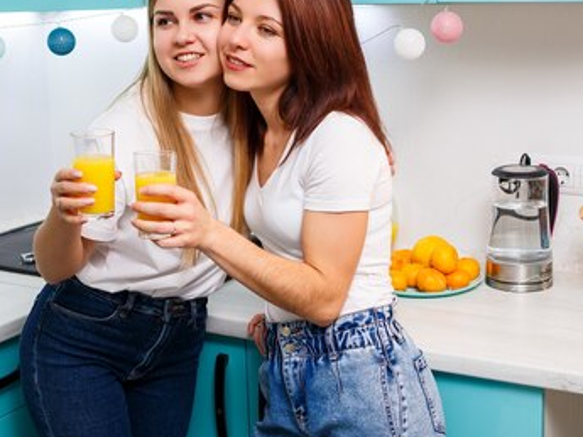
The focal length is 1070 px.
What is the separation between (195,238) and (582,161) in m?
1.06

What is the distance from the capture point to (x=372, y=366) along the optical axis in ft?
5.51

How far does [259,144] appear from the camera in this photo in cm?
187

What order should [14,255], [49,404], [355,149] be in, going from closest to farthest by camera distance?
[355,149]
[49,404]
[14,255]

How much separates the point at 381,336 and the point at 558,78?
844mm

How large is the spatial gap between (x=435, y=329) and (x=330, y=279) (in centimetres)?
45

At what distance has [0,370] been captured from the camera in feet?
6.84

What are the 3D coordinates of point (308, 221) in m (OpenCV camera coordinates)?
(0.03, 0.00, 1.60)

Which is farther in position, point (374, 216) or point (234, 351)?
point (234, 351)

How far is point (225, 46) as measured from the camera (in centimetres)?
170

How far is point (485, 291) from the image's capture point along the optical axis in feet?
7.26

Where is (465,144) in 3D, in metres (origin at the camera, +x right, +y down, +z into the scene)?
(0.39, -0.17, 2.38)

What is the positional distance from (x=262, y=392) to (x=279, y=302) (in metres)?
0.34

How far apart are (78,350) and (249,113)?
1.68 feet

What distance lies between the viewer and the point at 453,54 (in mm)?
2342

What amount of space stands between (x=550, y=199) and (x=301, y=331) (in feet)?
2.59

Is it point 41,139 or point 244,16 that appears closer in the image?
point 244,16

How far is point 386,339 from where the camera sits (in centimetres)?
171

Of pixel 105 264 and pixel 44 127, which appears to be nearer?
pixel 105 264

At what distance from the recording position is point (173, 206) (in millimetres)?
1519

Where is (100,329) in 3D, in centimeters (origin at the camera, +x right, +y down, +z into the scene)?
(-33, 19, 190)

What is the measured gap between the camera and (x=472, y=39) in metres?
2.32

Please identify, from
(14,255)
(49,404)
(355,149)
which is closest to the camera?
(355,149)
